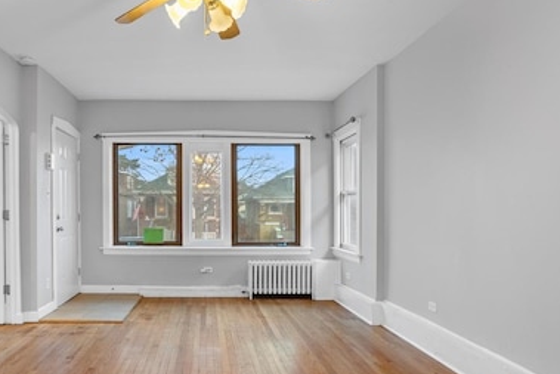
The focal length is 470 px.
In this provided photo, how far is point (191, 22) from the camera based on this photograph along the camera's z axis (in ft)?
12.5

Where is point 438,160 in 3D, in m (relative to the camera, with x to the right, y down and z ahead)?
(1.23, -0.20, 4.03)

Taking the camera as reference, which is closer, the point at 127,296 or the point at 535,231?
the point at 535,231

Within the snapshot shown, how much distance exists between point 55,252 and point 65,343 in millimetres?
1510

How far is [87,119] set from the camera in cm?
611

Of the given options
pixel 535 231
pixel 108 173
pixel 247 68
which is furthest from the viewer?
pixel 108 173

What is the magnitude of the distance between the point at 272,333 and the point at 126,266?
8.53ft

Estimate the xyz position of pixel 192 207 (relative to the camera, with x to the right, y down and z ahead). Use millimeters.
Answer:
(-1206, 286, 6324)

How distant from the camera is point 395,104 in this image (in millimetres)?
4891

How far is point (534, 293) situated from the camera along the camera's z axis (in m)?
2.95

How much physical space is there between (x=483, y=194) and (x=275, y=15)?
78.1 inches

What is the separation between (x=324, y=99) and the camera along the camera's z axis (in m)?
6.63

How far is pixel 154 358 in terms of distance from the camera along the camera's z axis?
11.6ft

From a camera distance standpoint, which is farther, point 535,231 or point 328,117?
point 328,117

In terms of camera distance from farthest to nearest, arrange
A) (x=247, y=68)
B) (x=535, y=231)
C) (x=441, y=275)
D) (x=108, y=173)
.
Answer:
(x=108, y=173) > (x=247, y=68) > (x=441, y=275) > (x=535, y=231)

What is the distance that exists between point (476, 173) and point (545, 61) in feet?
2.83

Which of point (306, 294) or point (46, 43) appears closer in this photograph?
point (46, 43)

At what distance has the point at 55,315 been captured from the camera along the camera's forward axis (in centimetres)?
474

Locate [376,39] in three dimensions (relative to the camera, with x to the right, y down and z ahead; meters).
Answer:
(0.80, -1.28, 4.39)

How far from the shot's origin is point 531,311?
9.72 ft

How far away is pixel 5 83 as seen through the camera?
13.7ft

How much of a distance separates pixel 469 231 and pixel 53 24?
354cm

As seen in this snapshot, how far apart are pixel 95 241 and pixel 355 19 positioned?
4253mm
